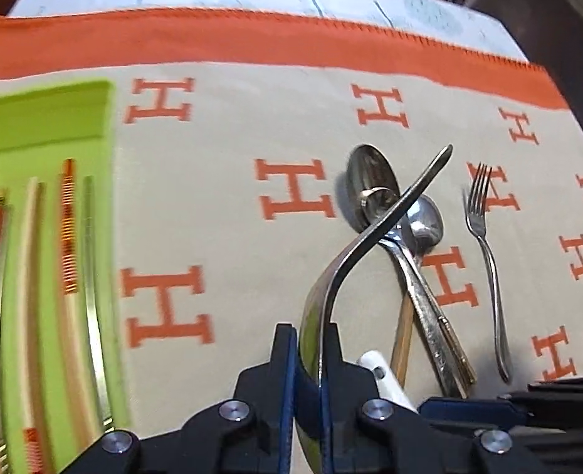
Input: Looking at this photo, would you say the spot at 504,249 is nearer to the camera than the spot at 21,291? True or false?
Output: false
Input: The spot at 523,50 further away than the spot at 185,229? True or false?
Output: true
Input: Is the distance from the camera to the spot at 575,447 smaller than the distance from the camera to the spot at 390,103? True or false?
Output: true
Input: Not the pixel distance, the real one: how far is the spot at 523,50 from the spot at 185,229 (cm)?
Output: 90.3
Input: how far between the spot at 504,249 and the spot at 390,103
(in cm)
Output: 15.3
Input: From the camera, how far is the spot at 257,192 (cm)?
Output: 24.2
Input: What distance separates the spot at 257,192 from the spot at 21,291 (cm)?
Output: 15.8
